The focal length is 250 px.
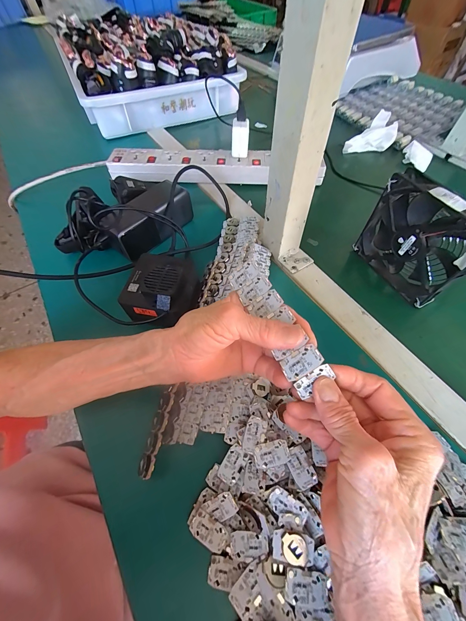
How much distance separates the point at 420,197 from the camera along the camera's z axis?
0.885 feet

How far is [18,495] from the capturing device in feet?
0.831

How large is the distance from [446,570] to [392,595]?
10.4 centimetres

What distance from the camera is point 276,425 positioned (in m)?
0.230

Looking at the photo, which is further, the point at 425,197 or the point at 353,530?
the point at 425,197

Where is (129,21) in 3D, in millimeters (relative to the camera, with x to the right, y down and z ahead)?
(-305, -849, 734)

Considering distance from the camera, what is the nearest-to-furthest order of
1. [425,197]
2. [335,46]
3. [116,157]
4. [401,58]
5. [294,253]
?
[335,46] < [425,197] < [294,253] < [116,157] < [401,58]

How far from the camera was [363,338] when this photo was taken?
28.9 cm

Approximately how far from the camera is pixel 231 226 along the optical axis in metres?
0.380

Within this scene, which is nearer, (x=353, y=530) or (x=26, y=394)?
(x=353, y=530)

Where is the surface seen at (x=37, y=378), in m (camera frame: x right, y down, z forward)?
(-0.177, 0.062, 0.226)

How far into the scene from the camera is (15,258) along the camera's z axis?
155.7 centimetres

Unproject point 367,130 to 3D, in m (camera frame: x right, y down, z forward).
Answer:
(0.286, -0.382, 0.529)

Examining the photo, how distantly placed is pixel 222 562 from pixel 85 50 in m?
0.880

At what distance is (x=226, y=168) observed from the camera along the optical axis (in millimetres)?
441

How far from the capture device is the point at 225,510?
0.200 m

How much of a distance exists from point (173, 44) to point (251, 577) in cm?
87.9

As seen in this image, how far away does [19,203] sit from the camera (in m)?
0.473

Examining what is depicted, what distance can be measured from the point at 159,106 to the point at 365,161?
18.35 inches

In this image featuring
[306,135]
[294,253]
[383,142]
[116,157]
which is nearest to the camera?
[306,135]

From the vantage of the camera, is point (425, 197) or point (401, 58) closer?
point (425, 197)

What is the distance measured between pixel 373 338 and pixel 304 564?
218 millimetres

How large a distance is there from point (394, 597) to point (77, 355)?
261mm
